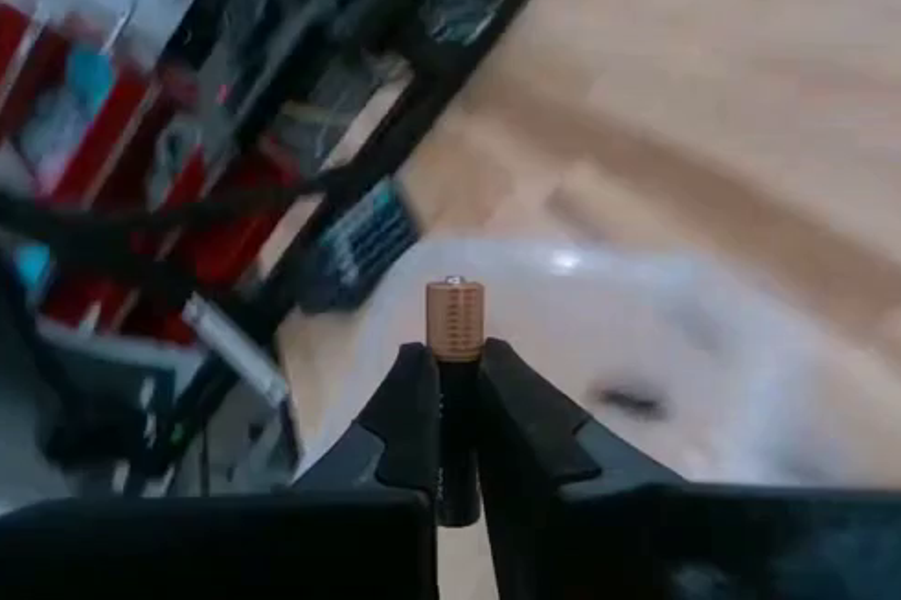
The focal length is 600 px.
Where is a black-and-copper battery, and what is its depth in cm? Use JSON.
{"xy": [455, 297], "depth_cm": 9.9}
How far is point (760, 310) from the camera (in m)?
0.30
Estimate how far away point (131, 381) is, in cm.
171.6
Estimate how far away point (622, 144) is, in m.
0.42
